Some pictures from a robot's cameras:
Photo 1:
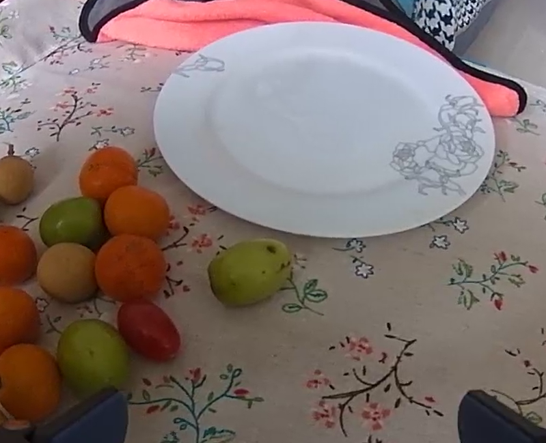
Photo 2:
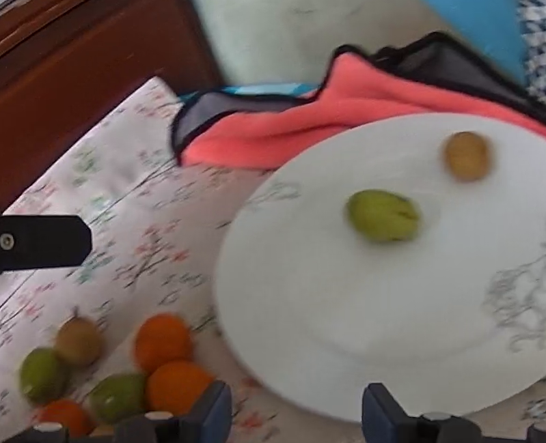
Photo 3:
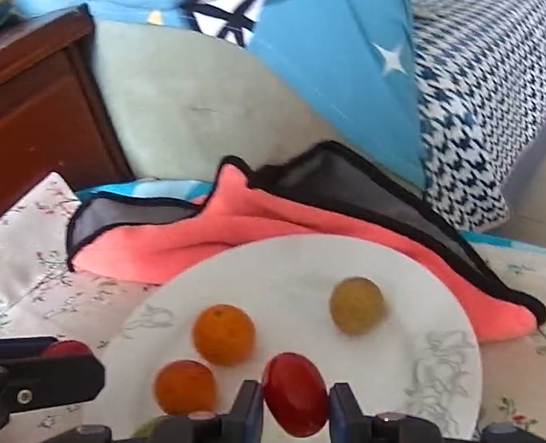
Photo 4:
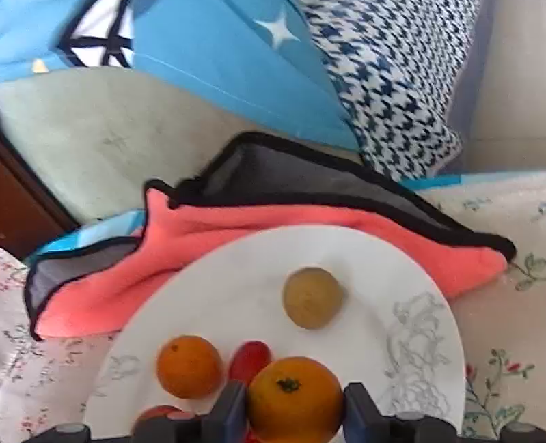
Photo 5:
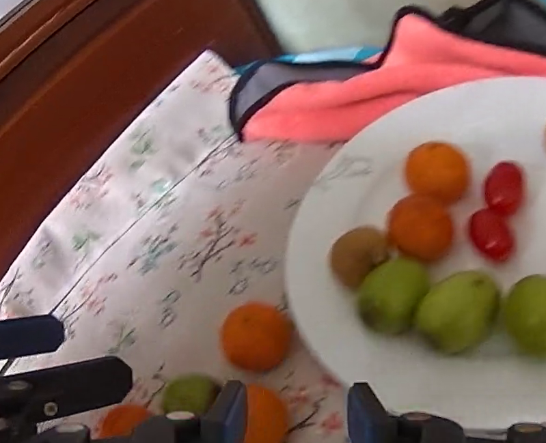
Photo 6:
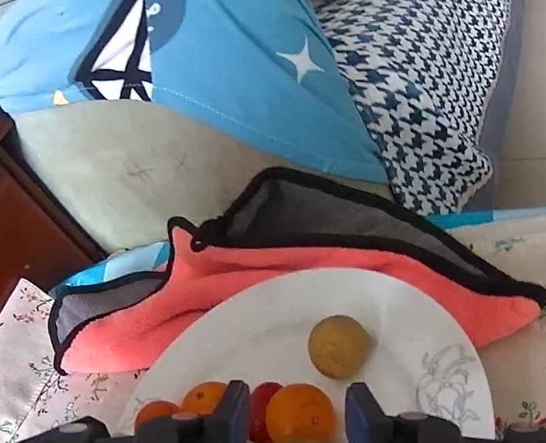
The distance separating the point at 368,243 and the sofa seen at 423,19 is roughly 32.4 cm.
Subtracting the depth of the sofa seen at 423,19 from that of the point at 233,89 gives -18.6 cm.
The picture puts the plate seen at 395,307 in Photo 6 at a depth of 23.5 cm.
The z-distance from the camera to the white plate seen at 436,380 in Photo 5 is 18.0 cm.
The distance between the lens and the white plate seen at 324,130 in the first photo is 30.2 cm.
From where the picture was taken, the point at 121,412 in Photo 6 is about 30.3 cm away.
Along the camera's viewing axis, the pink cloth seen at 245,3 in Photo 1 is 36.7 cm out.
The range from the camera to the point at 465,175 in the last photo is 45.0 cm.
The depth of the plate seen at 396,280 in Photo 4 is 23.2 cm.
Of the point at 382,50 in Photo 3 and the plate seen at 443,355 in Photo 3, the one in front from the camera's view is the plate seen at 443,355 in Photo 3.
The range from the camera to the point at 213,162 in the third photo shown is 45.0 cm.
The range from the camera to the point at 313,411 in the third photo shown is 13.2 cm.
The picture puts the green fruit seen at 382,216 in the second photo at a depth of 25.4 cm.
